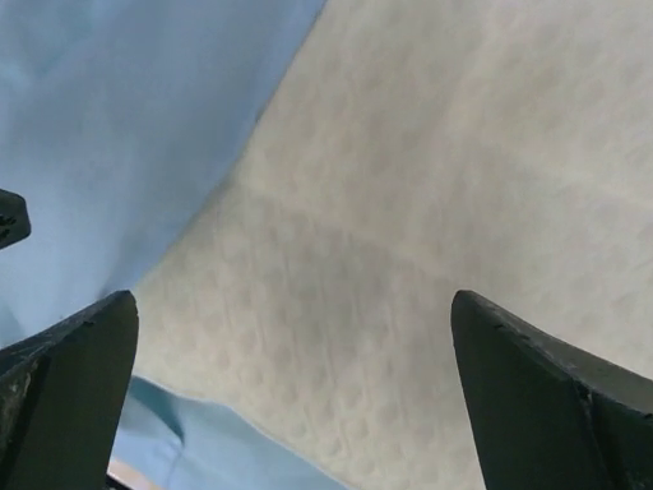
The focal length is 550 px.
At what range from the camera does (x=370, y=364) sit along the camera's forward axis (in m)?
0.217

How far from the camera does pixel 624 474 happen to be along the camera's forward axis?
72 millimetres

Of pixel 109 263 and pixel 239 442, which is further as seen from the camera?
pixel 239 442

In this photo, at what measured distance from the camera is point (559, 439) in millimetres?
90

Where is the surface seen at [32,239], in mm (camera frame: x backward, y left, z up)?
(-239, 131, 3)

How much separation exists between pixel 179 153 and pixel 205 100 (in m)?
0.024

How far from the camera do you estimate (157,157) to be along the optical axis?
0.217 meters

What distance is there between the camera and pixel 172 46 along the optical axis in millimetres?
210

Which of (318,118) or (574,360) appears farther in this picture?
(318,118)

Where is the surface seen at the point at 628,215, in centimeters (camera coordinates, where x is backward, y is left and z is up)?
(-19.4, -10.5, 1.1)

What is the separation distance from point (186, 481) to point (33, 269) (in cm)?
16.2

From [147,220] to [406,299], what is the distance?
109 millimetres

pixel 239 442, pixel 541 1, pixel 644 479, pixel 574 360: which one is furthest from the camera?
pixel 239 442

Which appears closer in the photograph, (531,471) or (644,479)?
(644,479)

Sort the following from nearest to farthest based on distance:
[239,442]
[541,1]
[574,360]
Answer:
1. [574,360]
2. [541,1]
3. [239,442]

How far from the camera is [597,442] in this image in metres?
0.078

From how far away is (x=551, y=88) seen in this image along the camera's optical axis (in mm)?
196

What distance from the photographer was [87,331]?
112mm

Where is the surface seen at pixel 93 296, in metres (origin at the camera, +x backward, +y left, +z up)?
(-0.237, 0.102, -0.022)

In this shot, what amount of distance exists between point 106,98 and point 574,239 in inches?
7.32

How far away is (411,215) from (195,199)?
0.086 metres

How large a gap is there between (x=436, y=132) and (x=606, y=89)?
0.194 ft

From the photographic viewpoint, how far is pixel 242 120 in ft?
0.702
